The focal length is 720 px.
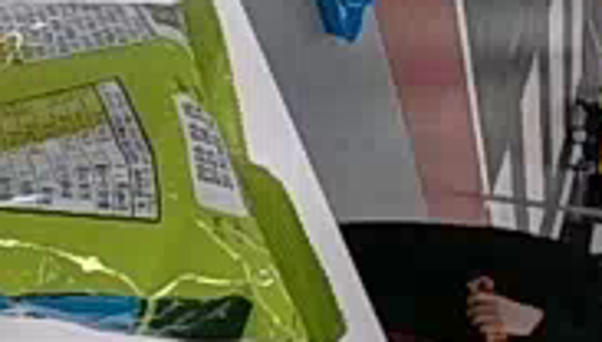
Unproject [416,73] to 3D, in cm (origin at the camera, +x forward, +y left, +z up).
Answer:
(357.1, -52.2, 45.5)

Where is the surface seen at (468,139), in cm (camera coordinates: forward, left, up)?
(458.5, -98.2, 18.0)

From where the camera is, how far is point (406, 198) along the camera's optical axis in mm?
3655

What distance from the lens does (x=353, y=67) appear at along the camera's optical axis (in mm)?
2846

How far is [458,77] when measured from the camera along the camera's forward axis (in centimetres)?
421.6

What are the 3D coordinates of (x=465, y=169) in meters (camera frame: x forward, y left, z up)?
(4.626, -0.975, 0.001)

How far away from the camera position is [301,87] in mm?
2454

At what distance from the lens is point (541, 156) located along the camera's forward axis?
6836 mm

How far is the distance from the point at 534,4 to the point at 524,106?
0.752 m

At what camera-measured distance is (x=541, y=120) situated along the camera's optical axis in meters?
6.569

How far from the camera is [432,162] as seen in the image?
400.8 cm

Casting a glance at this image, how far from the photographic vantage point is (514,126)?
565.2 centimetres

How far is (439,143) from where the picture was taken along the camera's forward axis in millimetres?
4043
